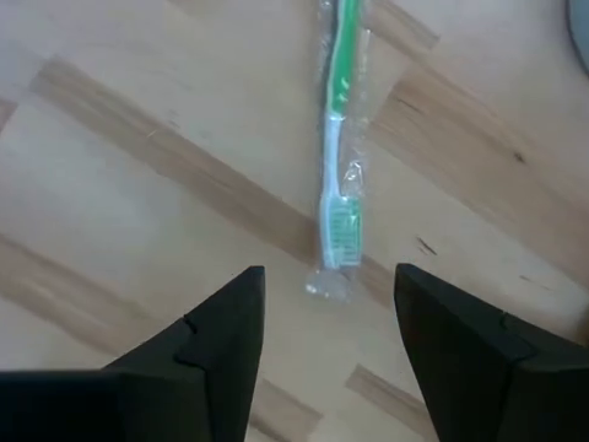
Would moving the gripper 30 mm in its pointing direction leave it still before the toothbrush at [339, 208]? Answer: Yep
